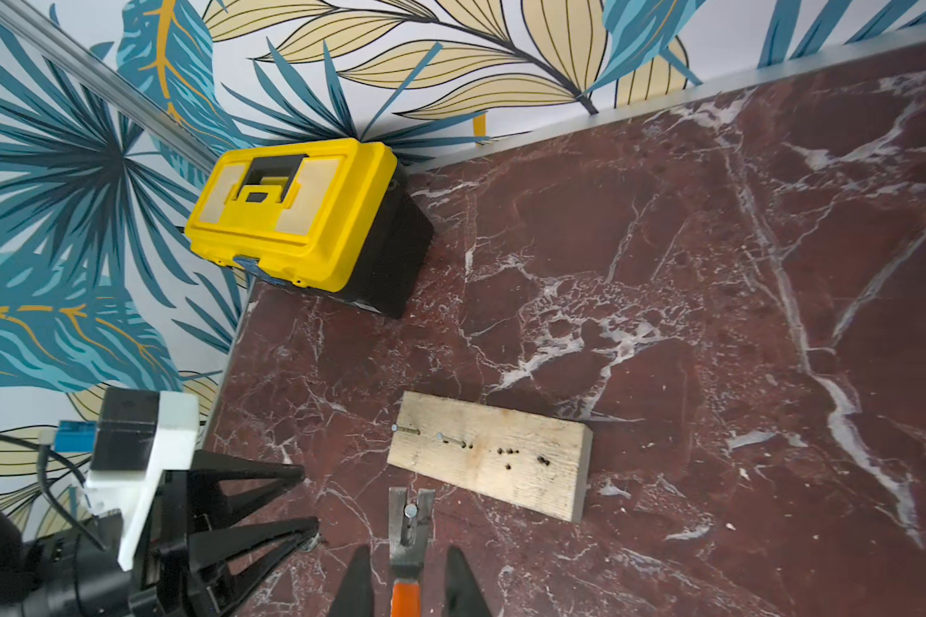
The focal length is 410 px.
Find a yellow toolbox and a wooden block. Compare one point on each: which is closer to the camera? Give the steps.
Yellow toolbox: at (307, 215), depth ≈ 47.1 cm
Wooden block: at (520, 461), depth ≈ 38.8 cm
Depths: 38.8 < 47.1
Closer to the camera: wooden block
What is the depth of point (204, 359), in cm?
82.0
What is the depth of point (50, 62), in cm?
62.2
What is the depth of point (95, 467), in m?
0.204
